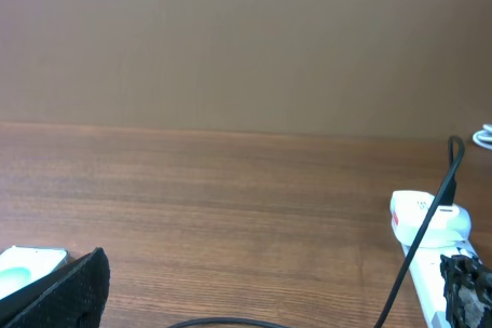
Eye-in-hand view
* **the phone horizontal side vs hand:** left
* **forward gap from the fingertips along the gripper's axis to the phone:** 18.3 centimeters
